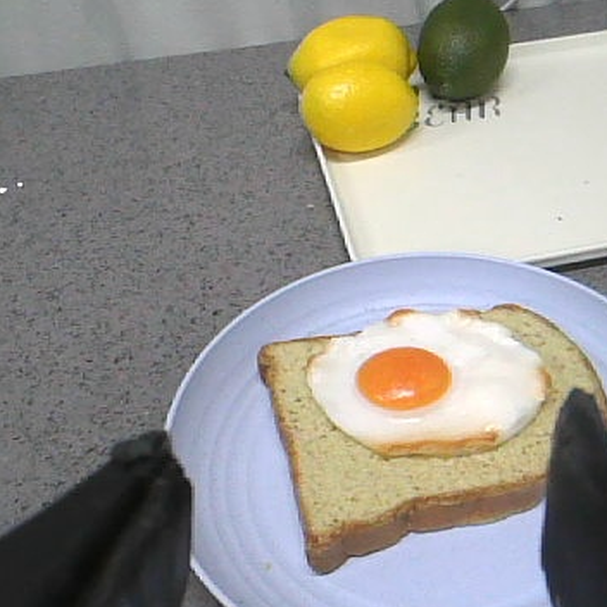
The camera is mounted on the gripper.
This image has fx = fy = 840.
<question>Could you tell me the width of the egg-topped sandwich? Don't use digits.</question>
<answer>fourteen centimetres</answer>
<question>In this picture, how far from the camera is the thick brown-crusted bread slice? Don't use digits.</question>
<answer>thirty-three centimetres</answer>
